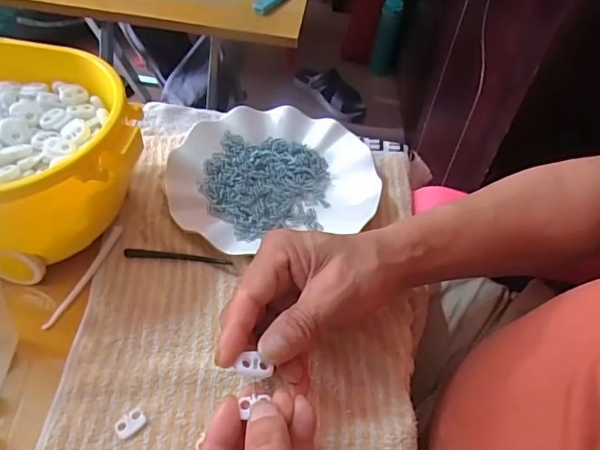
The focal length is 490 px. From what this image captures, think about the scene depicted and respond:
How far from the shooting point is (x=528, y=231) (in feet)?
1.231

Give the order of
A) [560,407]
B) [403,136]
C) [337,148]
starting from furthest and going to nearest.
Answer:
[403,136], [337,148], [560,407]

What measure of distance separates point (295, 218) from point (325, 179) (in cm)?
5.7

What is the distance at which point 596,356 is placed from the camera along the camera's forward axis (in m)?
0.261

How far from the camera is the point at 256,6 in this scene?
26.25 inches

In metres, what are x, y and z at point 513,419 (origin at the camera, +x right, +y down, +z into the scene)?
(0.118, 0.107, 0.270)

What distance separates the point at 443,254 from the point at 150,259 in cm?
22.4

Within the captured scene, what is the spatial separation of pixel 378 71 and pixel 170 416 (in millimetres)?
1460

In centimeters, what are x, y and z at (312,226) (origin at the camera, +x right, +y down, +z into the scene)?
(1.1, 0.1, 42.1)

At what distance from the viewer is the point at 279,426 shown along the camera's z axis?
9.52 inches

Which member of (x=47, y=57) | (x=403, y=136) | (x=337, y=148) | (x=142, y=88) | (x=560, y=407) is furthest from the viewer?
(x=403, y=136)

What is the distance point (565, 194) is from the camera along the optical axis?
0.386 metres

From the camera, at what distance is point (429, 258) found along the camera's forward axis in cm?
34.5

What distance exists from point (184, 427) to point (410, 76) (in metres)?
1.327

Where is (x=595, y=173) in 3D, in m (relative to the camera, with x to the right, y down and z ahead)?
(0.237, -0.041, 0.392)

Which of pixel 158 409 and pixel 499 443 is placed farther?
pixel 158 409

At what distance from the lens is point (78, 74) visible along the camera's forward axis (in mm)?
397

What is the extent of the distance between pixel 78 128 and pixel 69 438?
8.47 inches

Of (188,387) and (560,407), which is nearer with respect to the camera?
(560,407)

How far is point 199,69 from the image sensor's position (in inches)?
42.81

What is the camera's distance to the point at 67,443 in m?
0.296

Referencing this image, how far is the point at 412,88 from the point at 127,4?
96.9 centimetres

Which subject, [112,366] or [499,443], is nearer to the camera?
[499,443]
